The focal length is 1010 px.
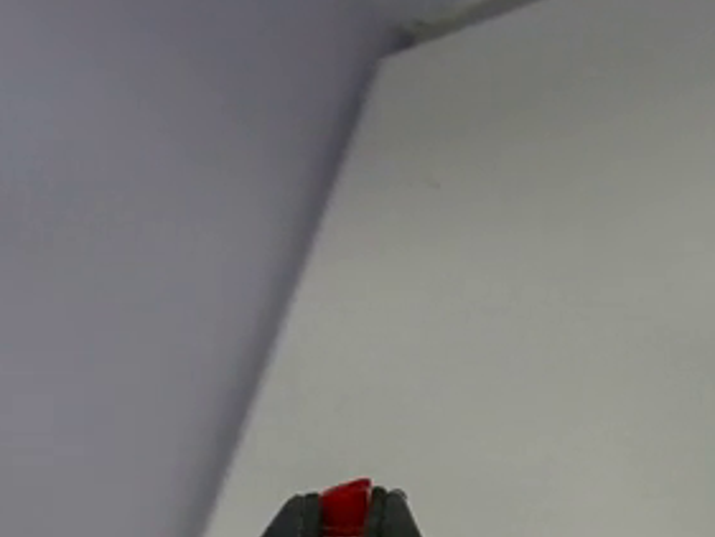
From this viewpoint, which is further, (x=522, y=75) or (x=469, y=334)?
(x=522, y=75)

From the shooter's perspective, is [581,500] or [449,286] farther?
[449,286]

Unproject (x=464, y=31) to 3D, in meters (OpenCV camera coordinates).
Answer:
(0.075, -0.164, 0.726)

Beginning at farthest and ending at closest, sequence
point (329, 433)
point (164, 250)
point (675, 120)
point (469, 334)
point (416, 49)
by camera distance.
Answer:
point (416, 49)
point (164, 250)
point (329, 433)
point (469, 334)
point (675, 120)

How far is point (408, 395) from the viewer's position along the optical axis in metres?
0.577

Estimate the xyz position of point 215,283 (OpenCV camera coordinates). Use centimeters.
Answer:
(-10.2, 1.2, 73.1)

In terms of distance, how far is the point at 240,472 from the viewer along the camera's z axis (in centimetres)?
68.2

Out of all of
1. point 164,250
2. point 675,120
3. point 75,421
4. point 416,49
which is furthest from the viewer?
point 416,49

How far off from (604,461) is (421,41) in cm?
46.7

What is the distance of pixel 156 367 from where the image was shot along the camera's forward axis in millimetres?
698

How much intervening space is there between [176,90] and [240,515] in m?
0.298

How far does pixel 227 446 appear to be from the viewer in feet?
2.378

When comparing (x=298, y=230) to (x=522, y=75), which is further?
(x=298, y=230)

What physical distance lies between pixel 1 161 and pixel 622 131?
380 millimetres

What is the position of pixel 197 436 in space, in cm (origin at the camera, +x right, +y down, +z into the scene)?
(-11.4, 12.0, 71.2)

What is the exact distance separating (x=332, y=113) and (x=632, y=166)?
32.6cm

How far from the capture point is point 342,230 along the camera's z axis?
728 millimetres

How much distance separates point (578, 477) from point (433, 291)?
18.5cm

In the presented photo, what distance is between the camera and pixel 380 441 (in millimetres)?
578

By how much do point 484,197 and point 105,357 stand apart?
27.3cm

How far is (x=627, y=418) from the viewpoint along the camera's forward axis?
44.5cm

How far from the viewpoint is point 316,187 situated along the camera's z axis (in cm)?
78.7

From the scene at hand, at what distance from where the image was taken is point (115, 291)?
68.6cm
